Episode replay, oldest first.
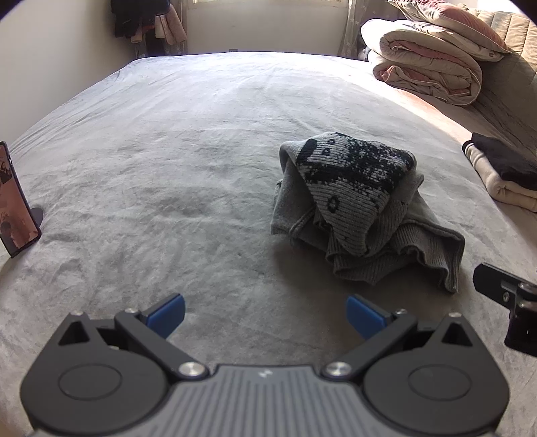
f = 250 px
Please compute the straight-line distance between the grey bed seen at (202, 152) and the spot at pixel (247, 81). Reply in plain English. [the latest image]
roughly 440mm
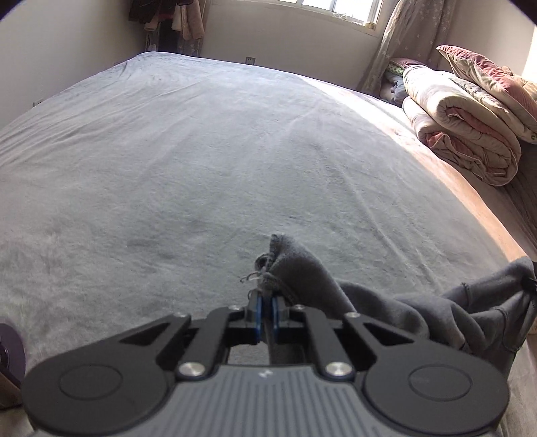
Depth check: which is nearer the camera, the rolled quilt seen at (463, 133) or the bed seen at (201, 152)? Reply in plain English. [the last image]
The closer one is the bed.
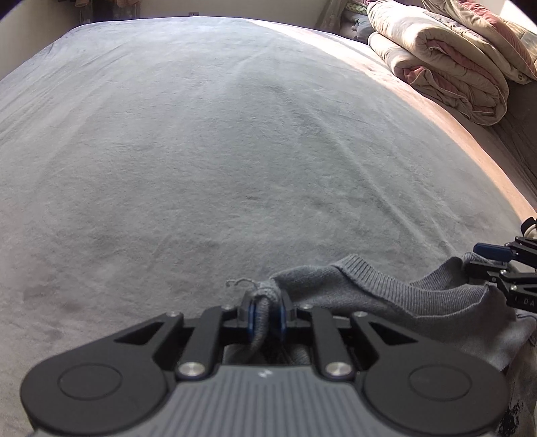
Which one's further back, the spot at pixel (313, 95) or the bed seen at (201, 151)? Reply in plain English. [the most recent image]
The spot at pixel (313, 95), I'd say.
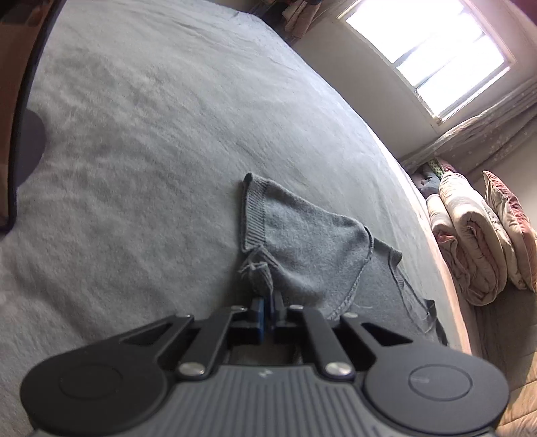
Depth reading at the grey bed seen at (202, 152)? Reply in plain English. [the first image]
Approximately 373mm.
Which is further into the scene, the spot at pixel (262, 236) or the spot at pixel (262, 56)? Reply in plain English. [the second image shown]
That would be the spot at pixel (262, 56).
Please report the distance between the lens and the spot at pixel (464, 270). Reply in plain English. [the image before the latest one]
I'd estimate 194mm.
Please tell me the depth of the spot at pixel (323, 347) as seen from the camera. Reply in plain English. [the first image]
The depth is 180mm.
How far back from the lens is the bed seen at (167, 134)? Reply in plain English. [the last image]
Close to 185mm.
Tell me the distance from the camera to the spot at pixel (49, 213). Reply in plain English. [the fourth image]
99mm, roughly.
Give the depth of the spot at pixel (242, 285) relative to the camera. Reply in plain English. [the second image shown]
Maybe 259mm.
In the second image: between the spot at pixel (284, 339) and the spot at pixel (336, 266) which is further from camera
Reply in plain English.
I'd go with the spot at pixel (336, 266).
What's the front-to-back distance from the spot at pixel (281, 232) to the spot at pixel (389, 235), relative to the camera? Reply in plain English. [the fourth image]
My estimate is 210mm.
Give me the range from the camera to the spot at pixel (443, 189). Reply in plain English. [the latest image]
The camera is 1040mm from the spot at pixel (443, 189).
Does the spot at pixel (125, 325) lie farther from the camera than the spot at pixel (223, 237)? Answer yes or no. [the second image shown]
No
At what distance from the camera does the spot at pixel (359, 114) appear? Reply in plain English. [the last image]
Depth: 2000mm.
